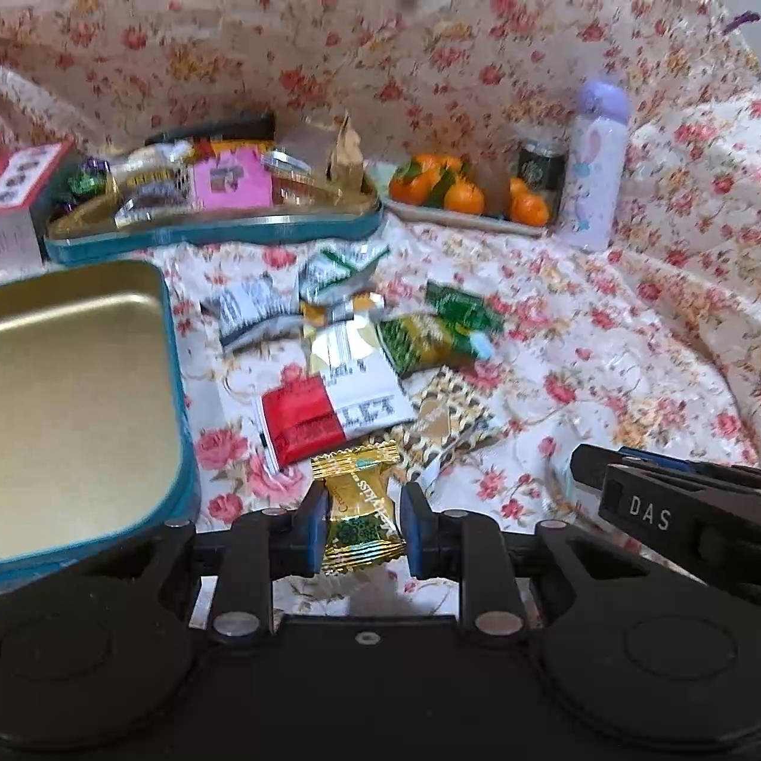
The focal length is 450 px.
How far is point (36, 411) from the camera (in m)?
0.208
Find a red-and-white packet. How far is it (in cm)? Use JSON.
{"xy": [310, 415], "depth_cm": 22.0}
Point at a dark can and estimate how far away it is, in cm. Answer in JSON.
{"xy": [542, 160], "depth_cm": 43.8}
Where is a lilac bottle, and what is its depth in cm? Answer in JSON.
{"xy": [598, 138], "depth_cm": 36.8}
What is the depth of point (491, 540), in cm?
8.8
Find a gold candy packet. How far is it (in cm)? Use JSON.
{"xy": [363, 537], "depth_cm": 13.9}
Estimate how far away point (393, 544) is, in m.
0.138
